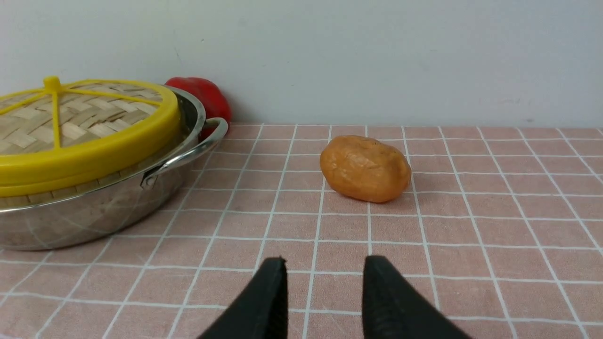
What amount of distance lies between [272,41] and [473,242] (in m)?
0.282

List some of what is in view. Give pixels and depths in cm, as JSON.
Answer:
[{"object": "pot", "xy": [94, 212], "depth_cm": 28.6}]

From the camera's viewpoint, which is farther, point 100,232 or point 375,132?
point 375,132

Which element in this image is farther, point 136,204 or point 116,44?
point 116,44

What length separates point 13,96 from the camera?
1.169 ft

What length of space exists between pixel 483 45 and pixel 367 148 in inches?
7.29

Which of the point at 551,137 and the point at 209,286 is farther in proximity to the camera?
the point at 551,137

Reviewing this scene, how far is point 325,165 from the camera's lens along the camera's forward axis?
355 millimetres

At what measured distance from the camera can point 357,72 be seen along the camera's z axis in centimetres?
45.8

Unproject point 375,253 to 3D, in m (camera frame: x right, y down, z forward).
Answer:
(0.052, 0.057, 0.300)

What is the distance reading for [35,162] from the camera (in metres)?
0.258

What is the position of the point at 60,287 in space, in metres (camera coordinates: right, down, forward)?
(-0.162, 0.077, 0.289)

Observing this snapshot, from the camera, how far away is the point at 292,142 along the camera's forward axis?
17.55 inches

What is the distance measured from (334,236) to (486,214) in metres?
0.120

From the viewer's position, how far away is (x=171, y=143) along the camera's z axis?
12.81 inches

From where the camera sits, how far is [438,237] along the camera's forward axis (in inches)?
12.32

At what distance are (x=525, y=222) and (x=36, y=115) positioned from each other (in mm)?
370

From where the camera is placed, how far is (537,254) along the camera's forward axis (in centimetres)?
29.4
